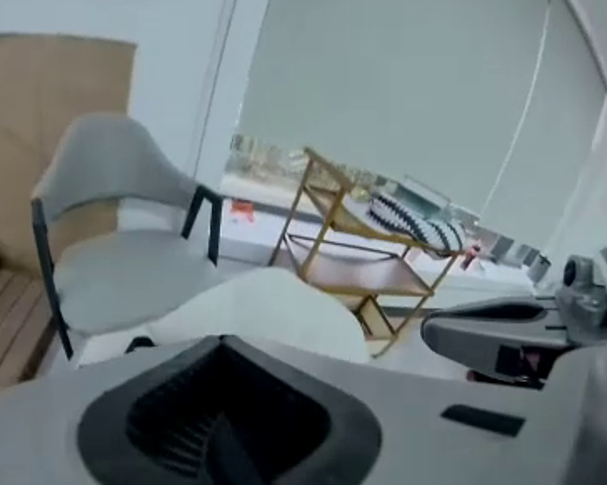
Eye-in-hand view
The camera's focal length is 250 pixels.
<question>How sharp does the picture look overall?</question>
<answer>Soft and slightly blurry</answer>
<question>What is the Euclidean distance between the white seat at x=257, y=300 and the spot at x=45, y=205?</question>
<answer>60.0 centimetres</answer>
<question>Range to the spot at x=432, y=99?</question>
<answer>115.5 centimetres</answer>
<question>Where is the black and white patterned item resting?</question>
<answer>It is on the top of the gold-framed cart by the window.</answer>
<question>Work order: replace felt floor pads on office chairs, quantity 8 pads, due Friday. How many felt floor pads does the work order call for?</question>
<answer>The work order calls for 8 pads.</answer>
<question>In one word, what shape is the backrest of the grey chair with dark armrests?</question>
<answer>Curved</answer>
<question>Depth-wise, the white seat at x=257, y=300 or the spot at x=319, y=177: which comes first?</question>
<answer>the white seat at x=257, y=300</answer>
